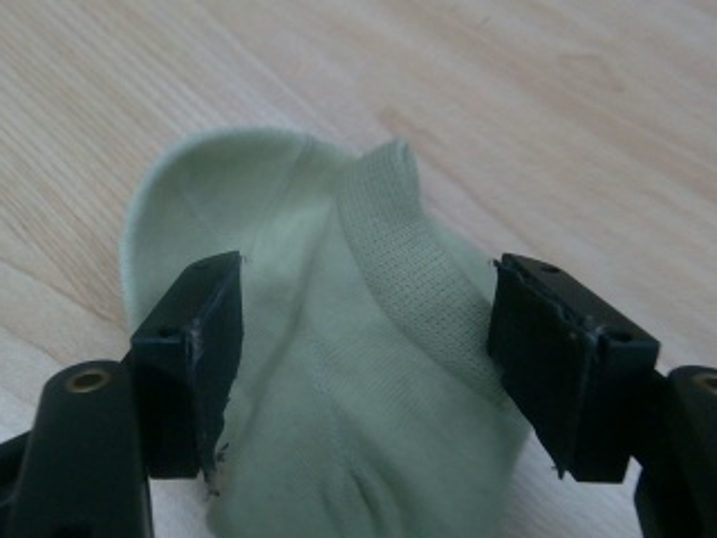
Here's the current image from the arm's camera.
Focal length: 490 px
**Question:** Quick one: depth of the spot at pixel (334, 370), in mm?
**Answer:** I'd estimate 89 mm.

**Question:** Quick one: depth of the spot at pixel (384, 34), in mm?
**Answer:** I'd estimate 155 mm.

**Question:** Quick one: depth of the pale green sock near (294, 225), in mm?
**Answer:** I'd estimate 104 mm.

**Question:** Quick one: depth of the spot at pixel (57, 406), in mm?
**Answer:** I'd estimate 57 mm.

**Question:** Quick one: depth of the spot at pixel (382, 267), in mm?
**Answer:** I'd estimate 110 mm.

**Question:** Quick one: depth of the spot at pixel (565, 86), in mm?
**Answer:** I'd estimate 156 mm.

